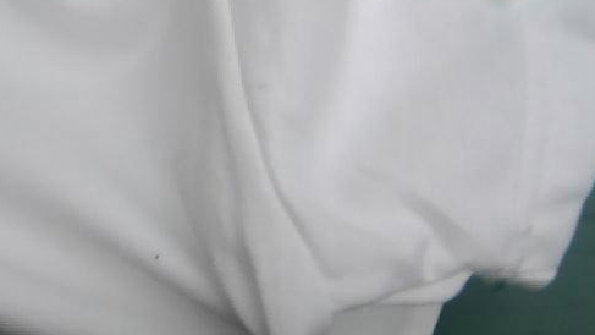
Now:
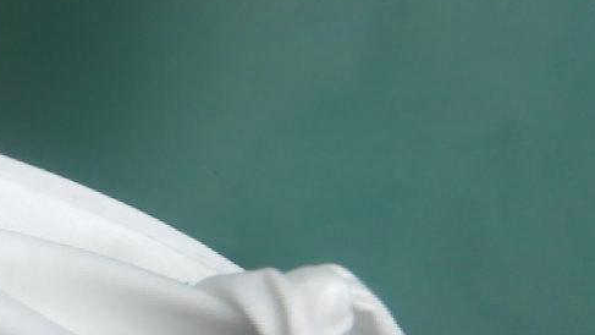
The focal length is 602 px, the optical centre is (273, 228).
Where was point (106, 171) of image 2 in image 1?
out of view
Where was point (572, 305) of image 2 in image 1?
out of view
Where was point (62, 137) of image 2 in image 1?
out of view
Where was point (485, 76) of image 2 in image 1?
out of view
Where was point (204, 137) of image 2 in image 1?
out of view
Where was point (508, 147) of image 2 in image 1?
out of view
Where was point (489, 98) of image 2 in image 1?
out of view
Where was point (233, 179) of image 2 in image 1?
out of view
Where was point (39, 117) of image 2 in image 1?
out of view
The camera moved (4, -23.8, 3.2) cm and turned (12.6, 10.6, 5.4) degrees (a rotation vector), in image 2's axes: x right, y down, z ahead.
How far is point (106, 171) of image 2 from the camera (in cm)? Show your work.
Match in image 1: out of view, so can't triangulate
Depth ~ 18.8 cm
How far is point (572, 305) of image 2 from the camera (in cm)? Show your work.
Match in image 1: out of view, so can't triangulate
Depth ~ 19.4 cm
